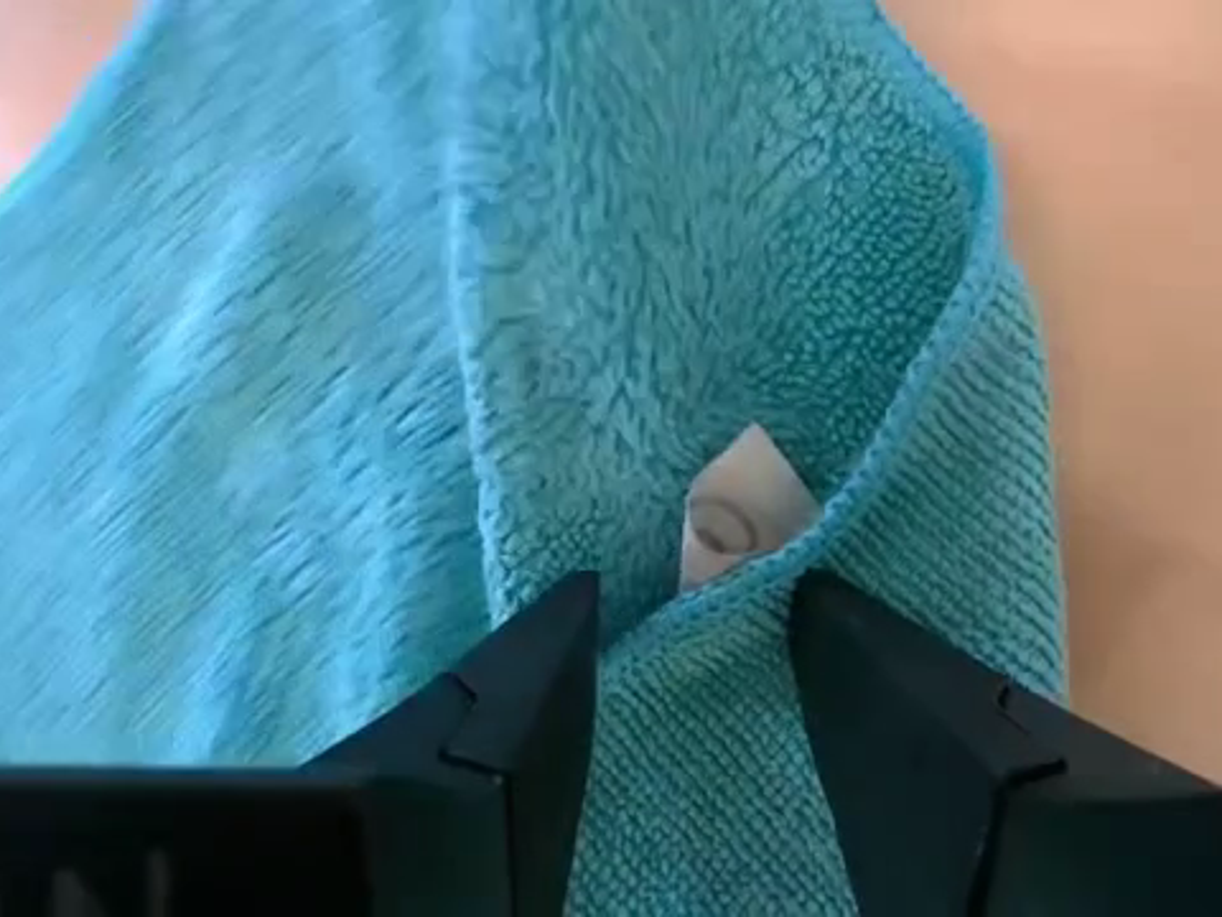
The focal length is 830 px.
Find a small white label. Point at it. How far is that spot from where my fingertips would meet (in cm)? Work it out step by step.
Where the fingertips would meet: at (704, 611), depth: about 11.0 cm
Small white label: at (737, 497), depth: about 11.3 cm
Forward = object depth - fingertip depth = 11.3 - 11.0 = 0.3 cm
Right of the fingertips: about 0.5 cm
Down from the fingertips: about -1.5 cm
Total distance = sqrt(forward^2 + right^2 + down^2) = sqrt(0.3^2 + 0.5^2 + (-1.5)^2) = 1.6 cm
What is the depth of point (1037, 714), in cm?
6.7
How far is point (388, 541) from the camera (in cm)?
13.6
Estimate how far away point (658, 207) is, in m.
0.12
